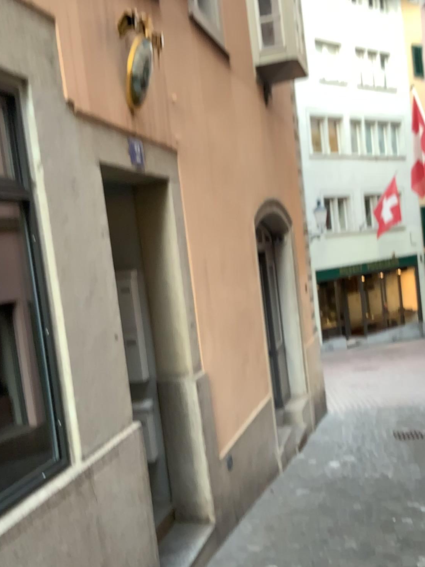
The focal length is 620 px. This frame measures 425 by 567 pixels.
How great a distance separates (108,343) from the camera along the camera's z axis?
125 inches

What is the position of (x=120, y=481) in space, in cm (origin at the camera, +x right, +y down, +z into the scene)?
(-46, 98, 306)

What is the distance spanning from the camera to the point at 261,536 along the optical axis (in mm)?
4381

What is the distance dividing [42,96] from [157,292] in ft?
6.12

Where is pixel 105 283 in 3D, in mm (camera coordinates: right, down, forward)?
(-545, -1, 3192)

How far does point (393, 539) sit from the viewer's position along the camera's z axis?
409cm

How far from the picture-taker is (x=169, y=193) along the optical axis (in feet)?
14.0

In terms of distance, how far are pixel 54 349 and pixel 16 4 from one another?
146 cm

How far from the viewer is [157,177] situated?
4.05 metres

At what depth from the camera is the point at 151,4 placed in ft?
13.6

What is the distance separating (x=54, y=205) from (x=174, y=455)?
2.31 meters

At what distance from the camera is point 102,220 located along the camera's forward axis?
3.22m

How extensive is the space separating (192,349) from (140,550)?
1508 mm

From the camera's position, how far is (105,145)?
3.37 meters

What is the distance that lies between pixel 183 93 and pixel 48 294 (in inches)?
96.1

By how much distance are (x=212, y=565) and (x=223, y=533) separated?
55cm

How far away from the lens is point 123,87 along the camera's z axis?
362cm

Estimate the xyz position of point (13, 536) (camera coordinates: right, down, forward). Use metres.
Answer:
(-0.71, 0.90, 2.22)
